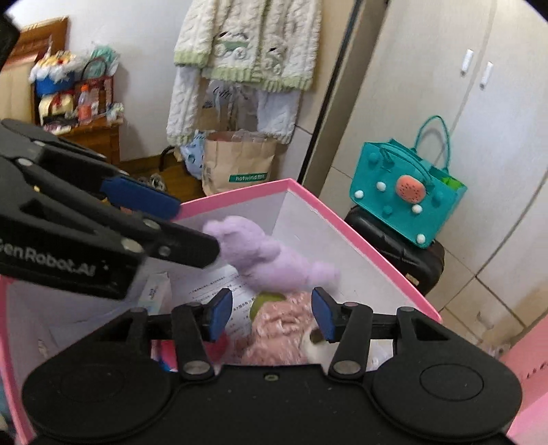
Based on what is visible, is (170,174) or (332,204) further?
(170,174)

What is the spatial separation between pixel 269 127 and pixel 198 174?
1.456 ft

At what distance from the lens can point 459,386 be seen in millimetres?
39

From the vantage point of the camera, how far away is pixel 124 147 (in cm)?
133.0

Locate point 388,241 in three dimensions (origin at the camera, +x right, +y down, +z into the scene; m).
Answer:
(0.338, 0.012, 0.686)

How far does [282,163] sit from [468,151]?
913 millimetres

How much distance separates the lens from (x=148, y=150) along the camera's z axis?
1456mm

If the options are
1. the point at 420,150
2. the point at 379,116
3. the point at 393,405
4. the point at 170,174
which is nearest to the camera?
the point at 393,405

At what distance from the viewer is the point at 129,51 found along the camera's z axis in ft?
3.065

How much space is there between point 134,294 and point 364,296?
0.717 feet

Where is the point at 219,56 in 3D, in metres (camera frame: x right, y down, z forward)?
(-0.183, -0.638, 0.726)

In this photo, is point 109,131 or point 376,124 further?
point 109,131

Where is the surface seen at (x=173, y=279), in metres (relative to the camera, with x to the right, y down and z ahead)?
(-0.097, 0.042, 0.241)

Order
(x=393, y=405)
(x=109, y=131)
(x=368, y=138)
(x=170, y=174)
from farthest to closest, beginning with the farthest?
1. (x=170, y=174)
2. (x=109, y=131)
3. (x=368, y=138)
4. (x=393, y=405)

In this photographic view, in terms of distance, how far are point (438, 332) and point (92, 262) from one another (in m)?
0.111

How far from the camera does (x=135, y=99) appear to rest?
1169 mm

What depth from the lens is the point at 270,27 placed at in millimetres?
720

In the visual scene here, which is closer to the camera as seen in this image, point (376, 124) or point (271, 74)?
point (376, 124)

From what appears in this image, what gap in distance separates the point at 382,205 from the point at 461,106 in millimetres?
430

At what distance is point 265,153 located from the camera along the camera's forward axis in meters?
1.141

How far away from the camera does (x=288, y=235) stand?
0.974ft

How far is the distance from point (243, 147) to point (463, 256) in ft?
3.237

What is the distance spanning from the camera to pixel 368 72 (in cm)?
71.2
